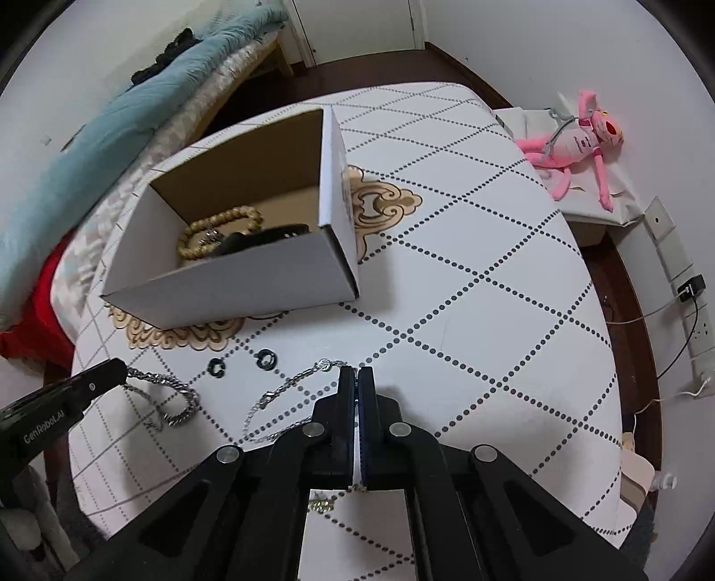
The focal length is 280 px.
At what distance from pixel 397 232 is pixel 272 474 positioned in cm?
16.3

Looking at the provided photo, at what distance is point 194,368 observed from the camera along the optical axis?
17.3 centimetres

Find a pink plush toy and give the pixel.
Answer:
(577,143)

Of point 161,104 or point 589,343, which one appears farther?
point 161,104

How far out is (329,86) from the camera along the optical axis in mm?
1222

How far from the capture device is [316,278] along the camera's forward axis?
0.460 ft

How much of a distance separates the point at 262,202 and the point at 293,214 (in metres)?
0.040

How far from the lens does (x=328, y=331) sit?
0.164 m

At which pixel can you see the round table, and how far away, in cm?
[515,285], 15.1 cm

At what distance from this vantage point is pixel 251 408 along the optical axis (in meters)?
0.153

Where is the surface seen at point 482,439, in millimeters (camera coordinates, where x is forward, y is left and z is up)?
(122, -67, -72)

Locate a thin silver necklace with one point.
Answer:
[287,393]

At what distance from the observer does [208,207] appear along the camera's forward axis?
220 mm

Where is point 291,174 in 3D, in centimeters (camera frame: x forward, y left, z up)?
(20.4, 5.3, 10.6)

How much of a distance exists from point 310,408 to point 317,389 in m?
0.012

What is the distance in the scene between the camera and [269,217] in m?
0.212

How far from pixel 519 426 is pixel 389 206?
17.0cm

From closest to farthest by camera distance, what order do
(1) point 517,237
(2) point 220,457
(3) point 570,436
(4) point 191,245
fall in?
(2) point 220,457 → (3) point 570,436 → (1) point 517,237 → (4) point 191,245

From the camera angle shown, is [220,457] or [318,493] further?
[318,493]

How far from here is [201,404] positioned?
160 millimetres
